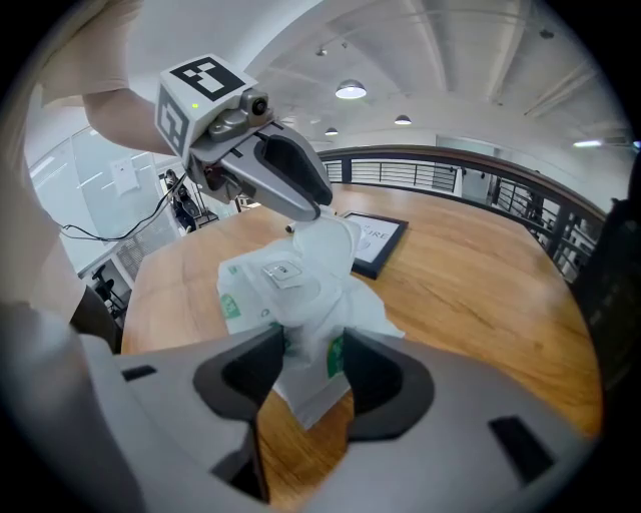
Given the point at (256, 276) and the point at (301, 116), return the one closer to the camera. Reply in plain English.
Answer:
It looks like the point at (256, 276) is nearer.
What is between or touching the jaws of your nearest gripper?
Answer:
A white plastic bag with green markings
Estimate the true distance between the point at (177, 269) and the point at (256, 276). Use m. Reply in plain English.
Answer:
Close to 0.260 meters.
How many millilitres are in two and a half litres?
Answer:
2,500 millilitres
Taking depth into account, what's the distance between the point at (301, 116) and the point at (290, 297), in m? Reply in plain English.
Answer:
Best guess: 5.750 meters.
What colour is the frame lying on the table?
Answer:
Black
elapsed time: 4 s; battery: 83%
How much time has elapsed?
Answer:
4 seconds
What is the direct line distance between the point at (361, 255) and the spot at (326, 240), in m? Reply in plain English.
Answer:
Around 0.099 meters, point to point.
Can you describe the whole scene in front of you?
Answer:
I see a curved wooden table in a bright indoor space with a white ceiling and hanging lamps. A white plastic bag with green markings and a framed document are on the table, and a second gripper with a patterned marker cube reaches in from the upper left. A railing runs along the far side of the table.
